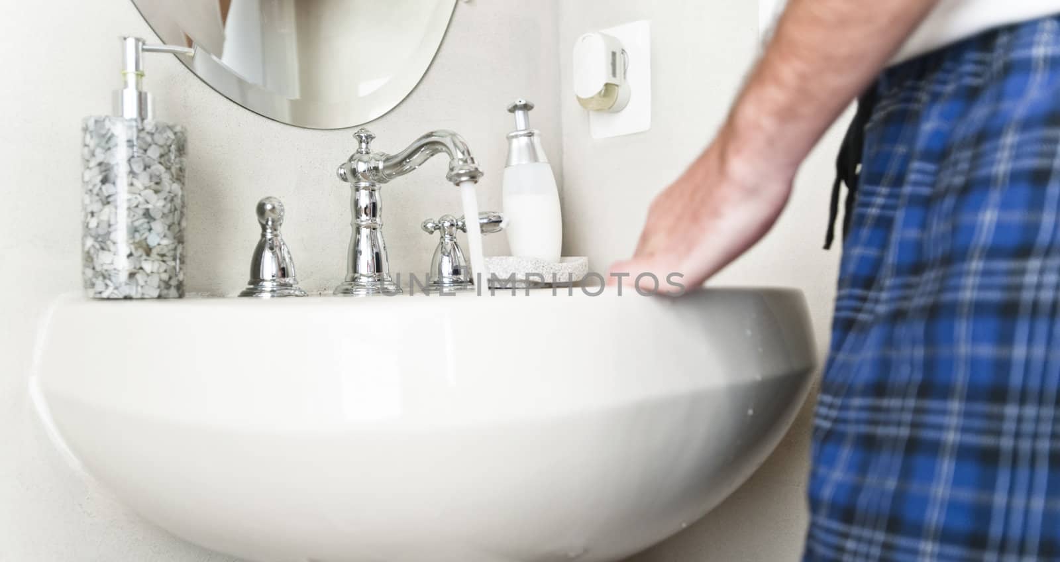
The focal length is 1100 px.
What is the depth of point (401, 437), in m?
0.60
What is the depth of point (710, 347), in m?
0.71
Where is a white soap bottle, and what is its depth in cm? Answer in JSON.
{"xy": [530, 193], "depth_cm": 105.7}
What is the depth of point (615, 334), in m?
0.66
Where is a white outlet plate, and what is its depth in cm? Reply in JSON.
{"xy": [636, 83], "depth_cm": 115.2}
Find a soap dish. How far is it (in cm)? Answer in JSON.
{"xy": [534, 272], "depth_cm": 100.6}
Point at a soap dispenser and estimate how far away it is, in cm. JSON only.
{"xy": [134, 192], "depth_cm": 78.7}
